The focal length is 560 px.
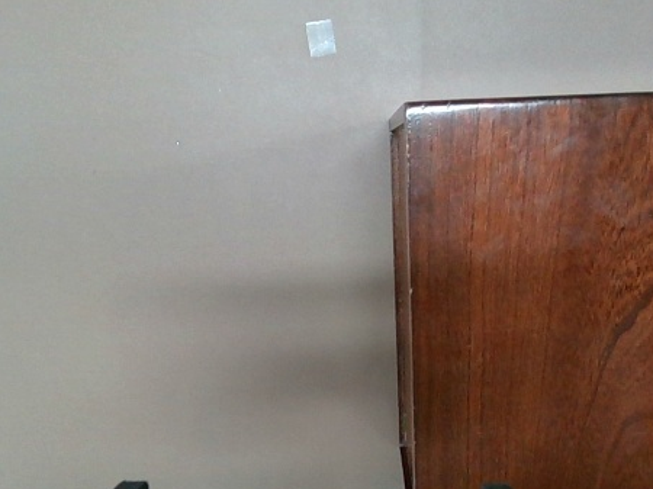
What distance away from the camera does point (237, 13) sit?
20.88 inches

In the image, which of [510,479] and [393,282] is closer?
[510,479]

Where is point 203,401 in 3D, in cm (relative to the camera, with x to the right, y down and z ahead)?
(-13.1, 16.8, 59.7)

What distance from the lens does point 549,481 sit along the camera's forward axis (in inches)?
14.39

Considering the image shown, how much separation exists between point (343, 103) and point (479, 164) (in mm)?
233

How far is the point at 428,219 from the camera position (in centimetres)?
34.2

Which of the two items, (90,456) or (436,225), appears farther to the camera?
(90,456)

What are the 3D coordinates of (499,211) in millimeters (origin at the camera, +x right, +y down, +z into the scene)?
(105, -20, 338)

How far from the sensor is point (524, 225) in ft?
1.112

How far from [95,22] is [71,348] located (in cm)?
32.4

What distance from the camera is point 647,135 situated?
1.072ft

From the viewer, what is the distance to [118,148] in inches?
21.93

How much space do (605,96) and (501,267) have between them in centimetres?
11.6

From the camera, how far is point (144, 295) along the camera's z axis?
0.581 m

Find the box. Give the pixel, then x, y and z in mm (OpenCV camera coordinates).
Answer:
[594,322], at (170, 50, 346)

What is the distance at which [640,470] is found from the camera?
36.1cm

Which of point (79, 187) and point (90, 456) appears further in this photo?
point (90, 456)

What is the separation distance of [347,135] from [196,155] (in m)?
0.147
